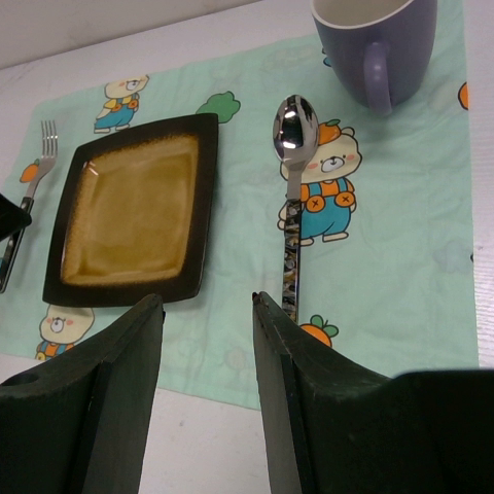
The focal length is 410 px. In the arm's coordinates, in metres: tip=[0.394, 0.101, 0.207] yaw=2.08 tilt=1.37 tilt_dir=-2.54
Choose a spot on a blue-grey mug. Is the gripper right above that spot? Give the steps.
Blue-grey mug: at (378, 41)
Where the gripper would land: (326, 377)
Gap right in the picture ≈ 0.084 m
Gap up in the picture ≈ 0.191 m
Picture right, in the arm's axes = (cos(yaw), sin(yaw)) = (cos(2.08), sin(2.08)) = (-0.487, 0.873)
Picture up, in the arm's axes = (-sin(yaw), cos(yaw)) = (-0.873, -0.487)
Move = gap right × picture right + gap up × picture up = 0.084 × (-0.487, 0.873) + 0.191 × (-0.873, -0.487) = (-0.208, -0.020) m
Goal = tip + move = (0.394, 0.101) + (-0.208, -0.020) = (0.186, 0.081) m
Distance to move = √((-0.208)² + (-0.020)²) = 0.209 m
Lined up (within 0.02 m)? 0.209 ≥ 0.02, so no
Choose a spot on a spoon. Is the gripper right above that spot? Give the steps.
Spoon: at (295, 120)
Where the gripper would land: (326, 377)
Gap right in the picture ≈ 0.010 m, after correcting for the viewing angle (in raw pixels, the point is left of the landing spot)
Gap up in the picture ≈ 0.209 m
Picture right, in the arm's axes = (cos(yaw), sin(yaw)) = (cos(2.08), sin(2.08)) = (-0.487, 0.873)
Picture up, in the arm's axes = (-sin(yaw), cos(yaw)) = (-0.873, -0.487)
Move = gap right × picture right + gap up × picture up = 0.010 × (-0.487, 0.873) + 0.209 × (-0.873, -0.487) = (-0.187, -0.093) m
Goal = tip + move = (0.394, 0.101) + (-0.187, -0.093) = (0.207, 0.008) m
Distance to move = √((-0.187)² + (-0.093)²) = 0.209 m
Lined up (within 0.02 m)? 0.209 ≥ 0.02, so no
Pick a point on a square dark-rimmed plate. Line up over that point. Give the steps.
Square dark-rimmed plate: at (129, 241)
Where the gripper would land: (326, 377)
Gap right in the picture ≈ -0.179 m
Gap up in the picture ≈ 0.148 m
Picture right, in the arm's axes = (cos(yaw), sin(yaw)) = (cos(2.08), sin(2.08)) = (-0.487, 0.873)
Picture up, in the arm's axes = (-sin(yaw), cos(yaw)) = (-0.873, -0.487)
Move = gap right × picture right + gap up × picture up = -0.179 × (-0.487, 0.873) + 0.148 × (-0.873, -0.487) = (-0.042, -0.228) m
Goal = tip + move = (0.394, 0.101) + (-0.042, -0.228) = (0.352, -0.127) m
Distance to move = √((-0.042)² + (-0.228)²) = 0.232 m
Already lined up (within 0.02 m)? 0.232 ≥ 0.02, so no
